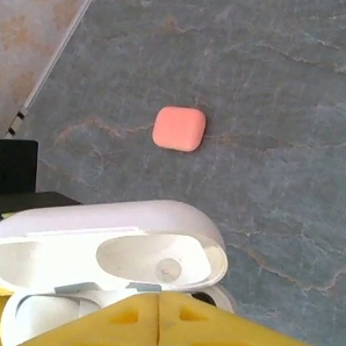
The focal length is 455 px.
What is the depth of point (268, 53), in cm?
44.8
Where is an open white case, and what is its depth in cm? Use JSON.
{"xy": [102, 251], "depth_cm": 10.3}
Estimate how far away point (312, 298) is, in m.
0.354
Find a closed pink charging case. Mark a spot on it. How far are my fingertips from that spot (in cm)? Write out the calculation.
Where the fingertips would meet: pixel (161, 313), depth ~ 9.3 cm
Closed pink charging case: pixel (179, 126), depth ~ 46.6 cm
Forward = object depth - fingertip depth = 46.6 - 9.3 = 37.3 cm
Right of the fingertips ~ 2.0 cm
Down from the fingertips ~ -5.1 cm
Total distance = sqrt(forward**2 + right**2 + down**2) = sqrt(37.3**2 + 2.0**2 + (-5.1)**2) = 37.7 cm
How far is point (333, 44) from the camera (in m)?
0.407
